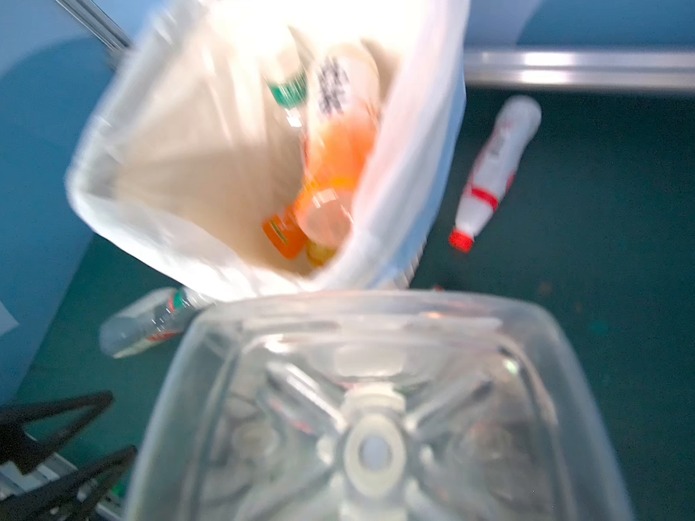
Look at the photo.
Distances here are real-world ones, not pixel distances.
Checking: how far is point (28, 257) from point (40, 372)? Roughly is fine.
About 20 cm.
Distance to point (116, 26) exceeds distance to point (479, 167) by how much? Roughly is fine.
About 21 cm.
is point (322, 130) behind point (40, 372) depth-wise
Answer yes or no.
No.
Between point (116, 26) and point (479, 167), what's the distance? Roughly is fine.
About 74 cm.
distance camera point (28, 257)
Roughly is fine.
About 58 cm.
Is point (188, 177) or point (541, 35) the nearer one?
Point (188, 177).
